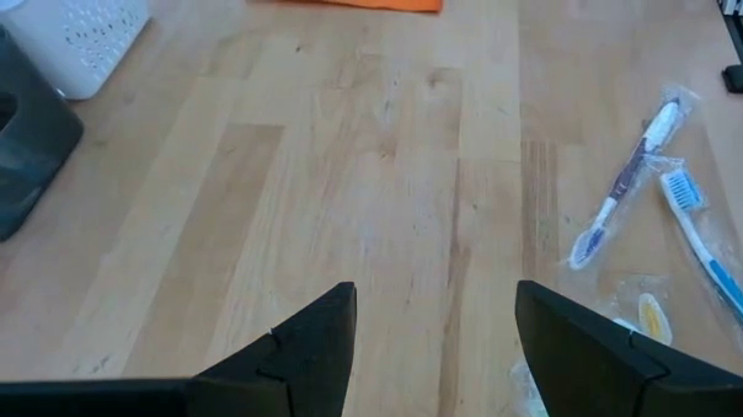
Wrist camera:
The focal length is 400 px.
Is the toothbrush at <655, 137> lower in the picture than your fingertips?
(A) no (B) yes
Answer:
(A)
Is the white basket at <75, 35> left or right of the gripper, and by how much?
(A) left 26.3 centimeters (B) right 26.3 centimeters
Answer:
(A)
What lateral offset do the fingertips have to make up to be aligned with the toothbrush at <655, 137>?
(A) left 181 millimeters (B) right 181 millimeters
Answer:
(B)
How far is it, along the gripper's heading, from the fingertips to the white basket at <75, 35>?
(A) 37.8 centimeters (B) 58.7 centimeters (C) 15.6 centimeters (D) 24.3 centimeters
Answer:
(D)
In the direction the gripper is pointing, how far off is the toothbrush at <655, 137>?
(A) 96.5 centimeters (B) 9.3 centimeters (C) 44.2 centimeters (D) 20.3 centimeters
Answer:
(D)
